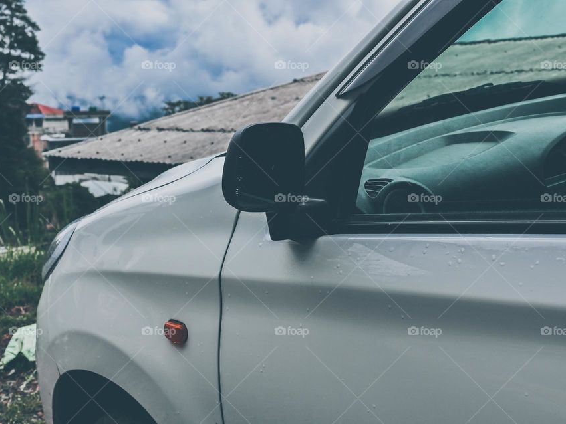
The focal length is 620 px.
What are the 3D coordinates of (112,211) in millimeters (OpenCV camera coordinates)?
(-562, -1, 2039)

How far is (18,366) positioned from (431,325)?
4468mm

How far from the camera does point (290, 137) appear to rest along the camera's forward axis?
1.42 meters

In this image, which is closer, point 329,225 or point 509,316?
point 509,316

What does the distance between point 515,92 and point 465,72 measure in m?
0.13

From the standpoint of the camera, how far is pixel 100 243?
2.01 meters

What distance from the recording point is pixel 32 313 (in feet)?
19.7

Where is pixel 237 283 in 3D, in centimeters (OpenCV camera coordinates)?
(-12, 19, 161)

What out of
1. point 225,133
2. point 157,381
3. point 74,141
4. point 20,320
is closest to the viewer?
point 157,381

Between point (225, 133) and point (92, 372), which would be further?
point (225, 133)

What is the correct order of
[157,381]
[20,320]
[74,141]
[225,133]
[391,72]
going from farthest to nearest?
[74,141]
[225,133]
[20,320]
[157,381]
[391,72]

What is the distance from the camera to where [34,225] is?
315 inches

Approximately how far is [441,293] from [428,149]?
0.41 m

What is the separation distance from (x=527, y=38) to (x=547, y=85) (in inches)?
4.7

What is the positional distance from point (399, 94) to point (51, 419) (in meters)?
1.65

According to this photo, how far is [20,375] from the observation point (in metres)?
4.83

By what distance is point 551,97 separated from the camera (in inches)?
56.8

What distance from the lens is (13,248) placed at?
25.2ft

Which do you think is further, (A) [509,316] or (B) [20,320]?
(B) [20,320]

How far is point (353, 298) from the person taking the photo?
4.60 feet

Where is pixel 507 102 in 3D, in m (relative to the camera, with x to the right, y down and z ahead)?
(0.53, -0.26, 1.46)

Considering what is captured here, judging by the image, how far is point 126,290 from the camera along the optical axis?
6.14 ft

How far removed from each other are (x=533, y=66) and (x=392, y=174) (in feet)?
1.35
